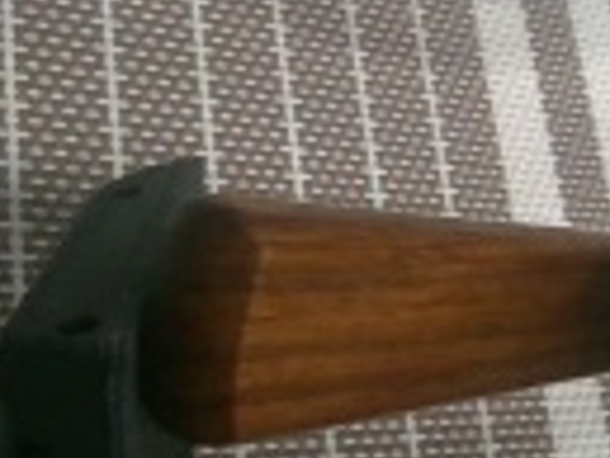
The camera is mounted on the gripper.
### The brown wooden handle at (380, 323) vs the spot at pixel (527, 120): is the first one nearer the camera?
yes

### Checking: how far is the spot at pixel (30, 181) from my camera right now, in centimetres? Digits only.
12.1

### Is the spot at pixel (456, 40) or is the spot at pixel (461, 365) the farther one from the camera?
spot at pixel (456, 40)

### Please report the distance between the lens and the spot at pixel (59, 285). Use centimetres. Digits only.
7.7

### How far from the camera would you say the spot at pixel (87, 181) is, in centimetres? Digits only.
12.5

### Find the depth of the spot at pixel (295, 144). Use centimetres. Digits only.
14.2

